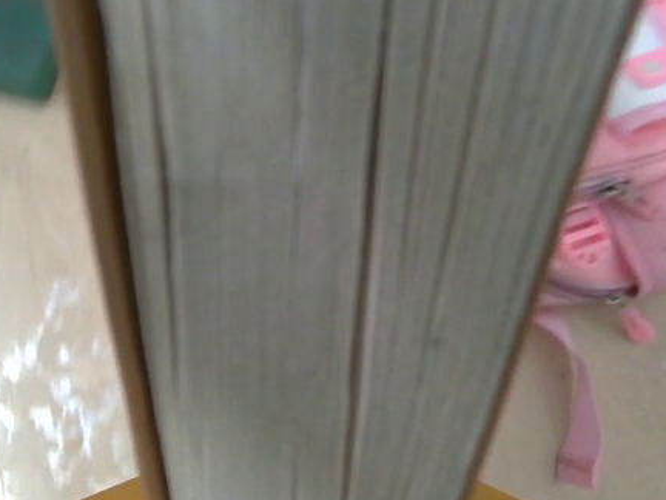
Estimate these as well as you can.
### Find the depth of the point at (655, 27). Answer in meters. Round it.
0.37 meters

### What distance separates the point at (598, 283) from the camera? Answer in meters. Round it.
0.36 meters

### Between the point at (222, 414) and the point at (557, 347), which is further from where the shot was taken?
the point at (557, 347)

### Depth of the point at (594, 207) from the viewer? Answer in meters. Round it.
0.36 meters

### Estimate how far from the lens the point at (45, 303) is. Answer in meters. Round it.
0.32 meters

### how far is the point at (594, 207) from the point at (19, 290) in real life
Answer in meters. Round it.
0.33 meters

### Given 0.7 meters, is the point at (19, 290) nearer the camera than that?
yes

